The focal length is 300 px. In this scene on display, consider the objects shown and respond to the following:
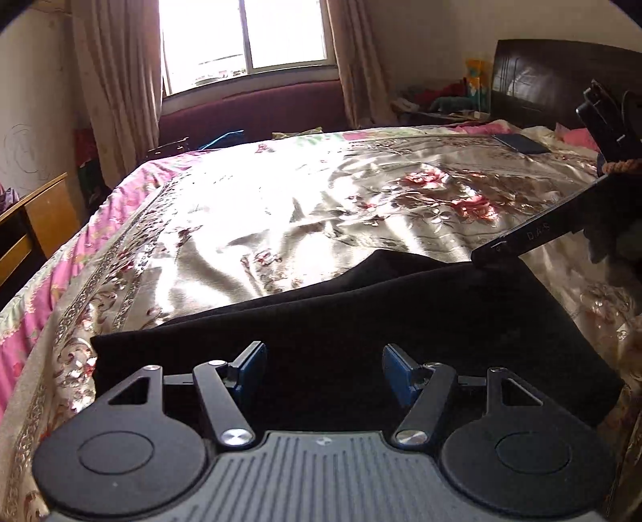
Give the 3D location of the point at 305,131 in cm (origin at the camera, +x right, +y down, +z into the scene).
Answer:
(-13.1, -108.8, 201.0)

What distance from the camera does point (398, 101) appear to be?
195.6cm

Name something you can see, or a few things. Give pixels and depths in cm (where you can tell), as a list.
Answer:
- dark headboard (553, 76)
- window (244, 36)
- maroon sofa (257, 112): 189.7 cm
- black pants (361, 321)

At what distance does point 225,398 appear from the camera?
7.7cm

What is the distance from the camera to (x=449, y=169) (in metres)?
0.614

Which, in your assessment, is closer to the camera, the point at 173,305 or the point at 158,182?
the point at 173,305

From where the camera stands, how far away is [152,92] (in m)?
1.593

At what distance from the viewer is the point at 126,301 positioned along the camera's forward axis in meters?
0.318

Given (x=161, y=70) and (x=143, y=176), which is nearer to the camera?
(x=143, y=176)

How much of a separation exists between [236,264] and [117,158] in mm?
2120

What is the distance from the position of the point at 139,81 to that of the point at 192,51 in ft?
1.832

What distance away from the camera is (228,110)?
184.9cm

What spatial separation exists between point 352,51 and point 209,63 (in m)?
1.150

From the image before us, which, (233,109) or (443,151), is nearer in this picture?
(443,151)

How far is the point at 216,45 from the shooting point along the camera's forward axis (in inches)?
69.39

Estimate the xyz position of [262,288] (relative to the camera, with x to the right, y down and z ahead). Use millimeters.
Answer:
(-64, 10, 313)

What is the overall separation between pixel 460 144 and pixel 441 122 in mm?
1006

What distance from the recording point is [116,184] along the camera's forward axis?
1727 mm
